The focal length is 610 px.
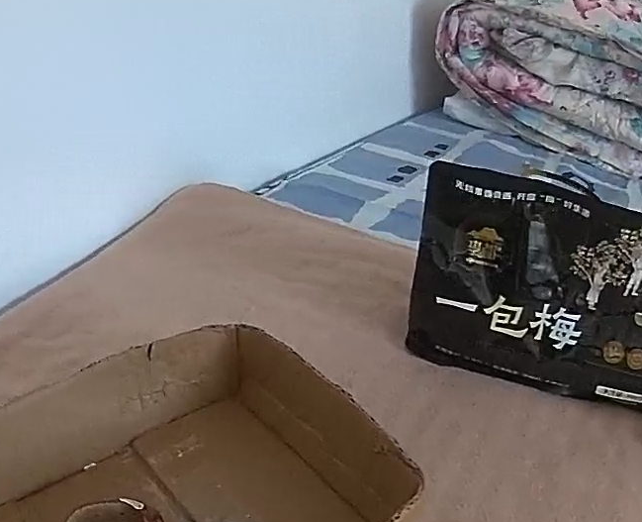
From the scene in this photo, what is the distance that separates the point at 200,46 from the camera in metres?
0.629

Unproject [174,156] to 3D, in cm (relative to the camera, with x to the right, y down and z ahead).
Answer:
(-15.4, -11.6, 64.6)

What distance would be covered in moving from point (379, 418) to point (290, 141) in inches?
20.71

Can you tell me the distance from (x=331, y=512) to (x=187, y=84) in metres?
0.477

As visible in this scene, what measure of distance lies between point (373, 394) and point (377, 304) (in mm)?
116

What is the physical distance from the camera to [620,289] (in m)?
0.407

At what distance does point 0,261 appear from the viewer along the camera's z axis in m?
0.478

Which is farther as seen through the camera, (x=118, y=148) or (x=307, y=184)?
(x=307, y=184)

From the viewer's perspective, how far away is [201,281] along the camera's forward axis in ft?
1.743

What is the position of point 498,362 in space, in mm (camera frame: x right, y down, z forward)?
(136, 71, 447)

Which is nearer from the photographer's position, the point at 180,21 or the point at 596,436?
the point at 596,436

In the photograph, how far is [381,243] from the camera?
608 mm

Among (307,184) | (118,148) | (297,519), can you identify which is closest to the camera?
(297,519)

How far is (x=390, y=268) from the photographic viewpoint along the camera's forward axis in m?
0.568

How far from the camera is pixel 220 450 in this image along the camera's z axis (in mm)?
350

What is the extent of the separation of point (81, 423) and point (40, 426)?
2.6cm

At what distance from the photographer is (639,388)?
41.8 cm
